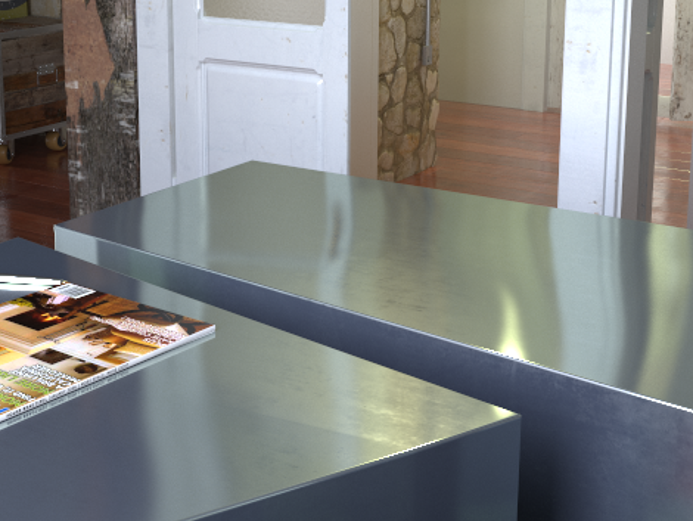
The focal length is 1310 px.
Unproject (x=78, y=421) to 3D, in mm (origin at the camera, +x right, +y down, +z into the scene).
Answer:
(-225, 135, 1105)

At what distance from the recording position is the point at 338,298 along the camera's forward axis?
1407mm

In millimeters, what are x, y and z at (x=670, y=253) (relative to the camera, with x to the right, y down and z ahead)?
(382, -11, 1578)

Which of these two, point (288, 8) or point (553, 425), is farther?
point (288, 8)

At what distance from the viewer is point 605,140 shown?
8.73 feet

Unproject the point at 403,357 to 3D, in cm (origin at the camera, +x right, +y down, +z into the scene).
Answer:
(6, 10, 134)

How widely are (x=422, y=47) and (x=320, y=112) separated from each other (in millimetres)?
1636

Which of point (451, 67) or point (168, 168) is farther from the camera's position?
point (451, 67)

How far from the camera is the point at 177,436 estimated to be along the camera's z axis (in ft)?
3.55

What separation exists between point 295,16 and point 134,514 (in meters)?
2.18

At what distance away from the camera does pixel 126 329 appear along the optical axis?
1292mm

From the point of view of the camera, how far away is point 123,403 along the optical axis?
1.14 m

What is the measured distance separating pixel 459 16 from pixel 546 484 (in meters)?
4.82

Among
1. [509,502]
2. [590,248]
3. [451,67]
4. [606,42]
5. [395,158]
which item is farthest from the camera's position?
[451,67]

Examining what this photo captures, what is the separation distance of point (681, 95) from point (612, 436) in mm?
4512

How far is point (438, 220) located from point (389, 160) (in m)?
2.81

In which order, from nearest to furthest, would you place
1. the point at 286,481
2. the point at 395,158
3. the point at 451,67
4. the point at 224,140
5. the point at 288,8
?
the point at 286,481 → the point at 288,8 → the point at 224,140 → the point at 395,158 → the point at 451,67

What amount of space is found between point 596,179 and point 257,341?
155 cm

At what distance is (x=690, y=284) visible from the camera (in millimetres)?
1470

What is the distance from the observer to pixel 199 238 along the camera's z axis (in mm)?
1614

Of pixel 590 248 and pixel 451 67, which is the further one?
pixel 451 67

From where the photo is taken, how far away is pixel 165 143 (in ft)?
10.7

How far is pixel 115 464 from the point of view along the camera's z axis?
103 centimetres
